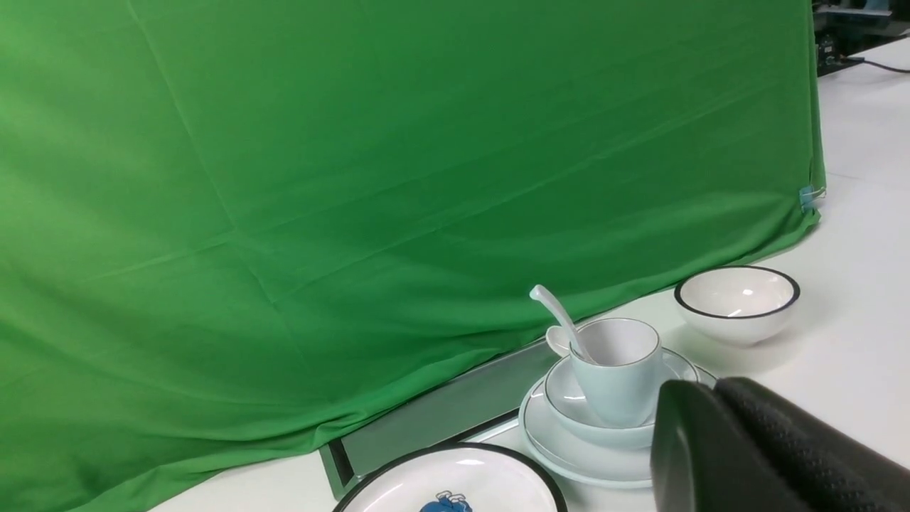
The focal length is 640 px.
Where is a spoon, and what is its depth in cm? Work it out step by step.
Position in the image: (542, 296)
Edge pixels: (534, 286), (590, 356)
Apparent size = sqrt((590 - 534)^2 + (356 - 286)^2) = 90 px
True size ≈ 7.9 cm
Depth = focal length * true size / apparent size = 640 * 7.9 / 90 = 56.2 cm
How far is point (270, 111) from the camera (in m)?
0.572
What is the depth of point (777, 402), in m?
0.102
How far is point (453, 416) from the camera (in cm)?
62.6
